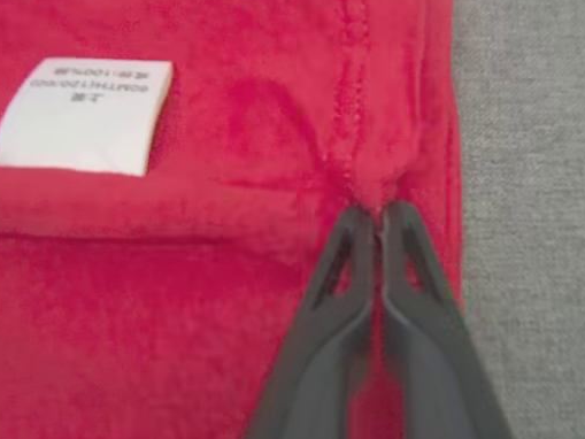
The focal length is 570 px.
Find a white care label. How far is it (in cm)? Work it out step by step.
Position in the image: (86, 115)
Endpoints: (6, 108), (158, 119)
Size in the image = sqrt((158 - 6)**2 + (119 - 108)**2) = 152 px
Actual size ~ 2.9 cm
Depth = focal length * actual size / size in the image = 570 * 2.9 / 152 = 10.9 cm
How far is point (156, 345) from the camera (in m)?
0.10
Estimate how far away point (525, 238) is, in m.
0.11
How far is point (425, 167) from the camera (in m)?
0.11
